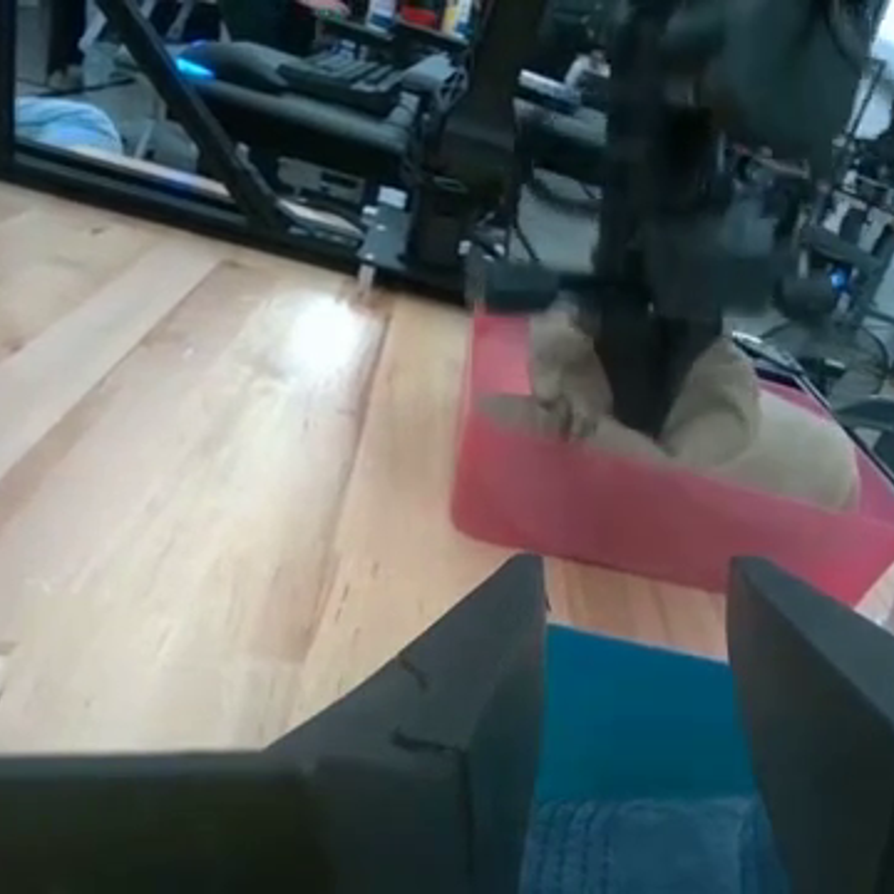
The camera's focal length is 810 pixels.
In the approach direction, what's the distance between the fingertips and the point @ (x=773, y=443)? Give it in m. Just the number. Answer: 0.326
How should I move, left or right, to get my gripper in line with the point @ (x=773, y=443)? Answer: right
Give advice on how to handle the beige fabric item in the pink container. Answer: Pinch a raised fold of the fabric and lift it gently so it doesn't snag on the container's rim.
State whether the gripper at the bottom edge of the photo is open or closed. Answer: It is open.
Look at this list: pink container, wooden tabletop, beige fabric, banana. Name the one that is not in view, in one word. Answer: Banana
